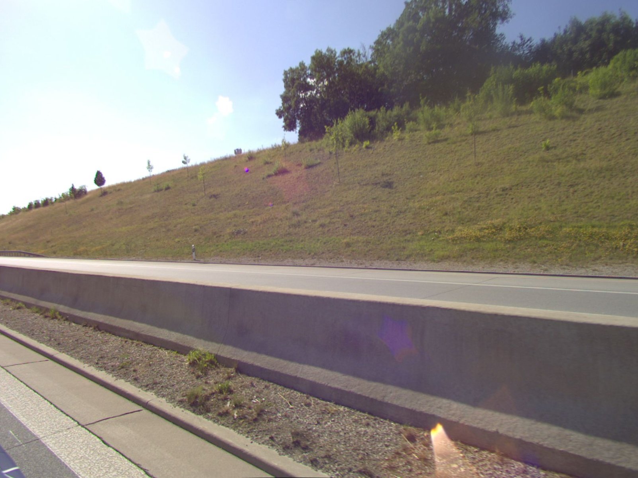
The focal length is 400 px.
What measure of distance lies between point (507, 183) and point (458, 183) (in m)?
3.04

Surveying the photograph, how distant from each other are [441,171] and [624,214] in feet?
43.2

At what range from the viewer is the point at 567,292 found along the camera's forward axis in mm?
9344

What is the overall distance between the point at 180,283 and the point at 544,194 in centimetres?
1789

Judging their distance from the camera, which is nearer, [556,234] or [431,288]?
[431,288]

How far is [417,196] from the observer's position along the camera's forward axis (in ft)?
85.9

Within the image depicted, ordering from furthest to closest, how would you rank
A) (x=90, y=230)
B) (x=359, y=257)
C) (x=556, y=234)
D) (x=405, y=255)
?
(x=90, y=230)
(x=359, y=257)
(x=405, y=255)
(x=556, y=234)

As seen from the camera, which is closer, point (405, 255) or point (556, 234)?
point (556, 234)

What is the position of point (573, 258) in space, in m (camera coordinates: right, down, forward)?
(9.32, 0.69, 15.25)

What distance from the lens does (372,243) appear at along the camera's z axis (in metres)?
22.0

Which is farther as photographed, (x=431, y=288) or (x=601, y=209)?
(x=601, y=209)

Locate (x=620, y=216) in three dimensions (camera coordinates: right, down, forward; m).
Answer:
(12.10, -0.87, 16.85)

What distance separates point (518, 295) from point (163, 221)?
138 ft

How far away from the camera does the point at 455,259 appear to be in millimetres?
17694

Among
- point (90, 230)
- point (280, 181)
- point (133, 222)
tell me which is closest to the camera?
point (280, 181)

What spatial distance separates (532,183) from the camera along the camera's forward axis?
22.5 m

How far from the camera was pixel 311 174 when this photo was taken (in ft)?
137

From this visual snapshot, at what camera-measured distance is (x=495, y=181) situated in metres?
24.2

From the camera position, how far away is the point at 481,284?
37.4 ft

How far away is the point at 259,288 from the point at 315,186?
1042 inches

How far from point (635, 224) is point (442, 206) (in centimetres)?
886

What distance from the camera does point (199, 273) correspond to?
17098 millimetres

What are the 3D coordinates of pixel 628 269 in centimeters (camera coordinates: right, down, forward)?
(983, 95, 1336)
